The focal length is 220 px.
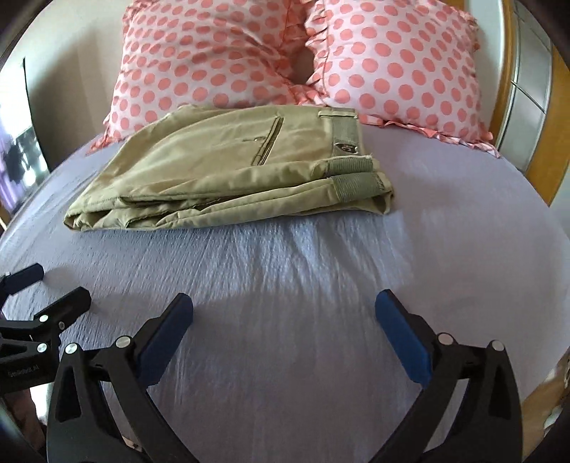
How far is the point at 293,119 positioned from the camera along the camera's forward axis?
268mm

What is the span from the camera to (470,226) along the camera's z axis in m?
0.160

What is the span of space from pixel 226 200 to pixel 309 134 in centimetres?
14.5

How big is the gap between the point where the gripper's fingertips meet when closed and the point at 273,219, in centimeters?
6.0

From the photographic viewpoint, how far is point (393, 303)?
0.095 m

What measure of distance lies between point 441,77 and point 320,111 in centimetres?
27.0

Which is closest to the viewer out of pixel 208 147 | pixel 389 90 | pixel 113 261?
pixel 113 261

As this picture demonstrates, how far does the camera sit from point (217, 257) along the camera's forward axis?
0.469 ft

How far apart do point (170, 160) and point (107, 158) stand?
9.30 inches

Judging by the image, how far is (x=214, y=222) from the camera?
14.4cm

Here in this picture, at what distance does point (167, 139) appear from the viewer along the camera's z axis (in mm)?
250

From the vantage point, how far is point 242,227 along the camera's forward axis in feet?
0.531

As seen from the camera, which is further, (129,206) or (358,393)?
(129,206)

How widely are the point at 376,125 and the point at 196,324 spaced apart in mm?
391

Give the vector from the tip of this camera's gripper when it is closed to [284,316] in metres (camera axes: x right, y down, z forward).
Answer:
(-0.001, 0.010, -0.015)

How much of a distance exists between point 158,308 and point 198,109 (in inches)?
11.91

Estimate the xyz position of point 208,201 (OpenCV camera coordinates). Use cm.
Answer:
(-5.4, -2.2, 14.9)

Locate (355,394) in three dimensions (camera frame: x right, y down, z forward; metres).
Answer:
(0.035, 0.080, 0.082)

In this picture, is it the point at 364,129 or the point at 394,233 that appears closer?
the point at 394,233

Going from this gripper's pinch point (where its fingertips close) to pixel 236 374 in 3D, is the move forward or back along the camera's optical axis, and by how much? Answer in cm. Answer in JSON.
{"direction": "back", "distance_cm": 3.8}

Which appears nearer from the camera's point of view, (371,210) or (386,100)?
(371,210)

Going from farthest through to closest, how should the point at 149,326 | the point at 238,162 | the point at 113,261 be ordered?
the point at 238,162 → the point at 113,261 → the point at 149,326

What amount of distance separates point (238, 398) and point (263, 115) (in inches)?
11.98

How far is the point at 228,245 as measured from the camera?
0.150m

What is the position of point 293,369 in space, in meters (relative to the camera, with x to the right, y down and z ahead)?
(0.004, 0.069, 0.094)

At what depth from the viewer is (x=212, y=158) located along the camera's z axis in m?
0.201

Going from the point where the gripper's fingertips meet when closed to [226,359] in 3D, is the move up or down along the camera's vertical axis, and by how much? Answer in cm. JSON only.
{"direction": "down", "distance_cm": 3.0}
